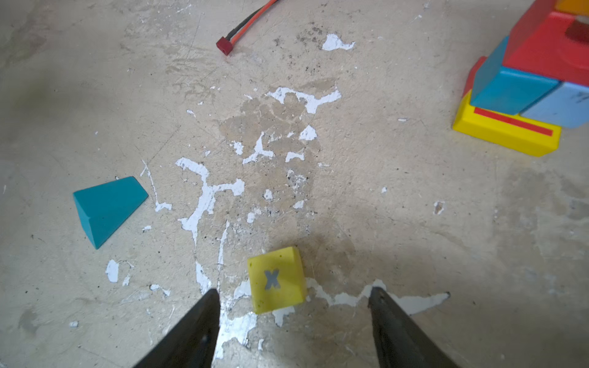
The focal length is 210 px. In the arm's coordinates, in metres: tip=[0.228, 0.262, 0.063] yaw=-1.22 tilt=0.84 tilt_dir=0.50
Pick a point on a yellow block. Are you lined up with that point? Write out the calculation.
Yellow block: pixel (275, 270)
Going straight down, the gripper lands at: (298, 293)
Error right in the image ≈ -0.014 m
Error up in the image ≈ 0.011 m
Image right, in the arm's axes = (cos(yaw), sin(yaw)) = (cos(-1.22), sin(-1.22)) = (0.344, -0.939)
Image up, in the arm's axes = (-sin(yaw), cos(yaw)) = (0.939, 0.344)
Move = error right × image right + error up × image up = -0.014 × (0.344, -0.939) + 0.011 × (0.939, 0.344) = (0.006, 0.017) m
New position = tip + move = (0.228, 0.262) + (0.006, 0.017) = (0.234, 0.279) m
Distance to move = √(0.006² + 0.017²) = 0.018 m
Lined up (within 0.02 m)? 0.018 < 0.02, so yes
